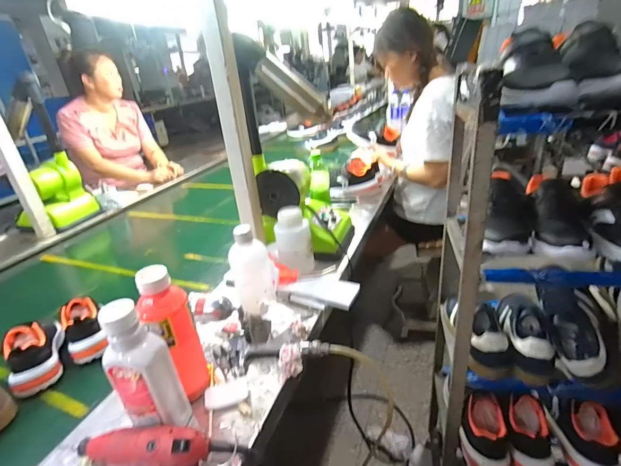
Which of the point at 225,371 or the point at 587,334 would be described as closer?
the point at 225,371

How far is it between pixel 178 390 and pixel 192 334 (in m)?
0.075

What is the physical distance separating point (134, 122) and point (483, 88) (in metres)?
1.993

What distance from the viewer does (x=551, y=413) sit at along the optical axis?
838mm

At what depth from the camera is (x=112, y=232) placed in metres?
1.468

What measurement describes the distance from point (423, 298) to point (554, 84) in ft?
4.902

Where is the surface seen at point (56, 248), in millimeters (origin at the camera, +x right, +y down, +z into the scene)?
(-901, 54, 1221)

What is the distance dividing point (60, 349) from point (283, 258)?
1.581 feet

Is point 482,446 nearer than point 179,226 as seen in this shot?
Yes

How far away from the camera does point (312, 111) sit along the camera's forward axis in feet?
2.415

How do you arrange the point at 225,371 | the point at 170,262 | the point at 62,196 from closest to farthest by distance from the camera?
the point at 225,371 → the point at 62,196 → the point at 170,262

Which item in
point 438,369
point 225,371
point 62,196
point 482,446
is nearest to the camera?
point 225,371

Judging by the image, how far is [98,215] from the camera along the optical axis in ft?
4.539

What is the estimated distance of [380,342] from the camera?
5.385 ft

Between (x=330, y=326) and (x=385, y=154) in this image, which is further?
(x=330, y=326)

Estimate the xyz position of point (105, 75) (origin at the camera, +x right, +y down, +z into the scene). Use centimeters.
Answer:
(-103.7, -79.6, 174.2)

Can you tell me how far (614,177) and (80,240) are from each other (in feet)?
5.356

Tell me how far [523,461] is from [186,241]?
1551 millimetres

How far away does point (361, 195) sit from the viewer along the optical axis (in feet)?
4.007

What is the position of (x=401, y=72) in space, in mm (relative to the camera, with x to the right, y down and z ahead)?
(329, -579, 1246)

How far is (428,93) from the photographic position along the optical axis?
1.190 meters

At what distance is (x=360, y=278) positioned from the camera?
5.802 feet

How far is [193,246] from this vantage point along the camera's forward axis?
5.818 feet
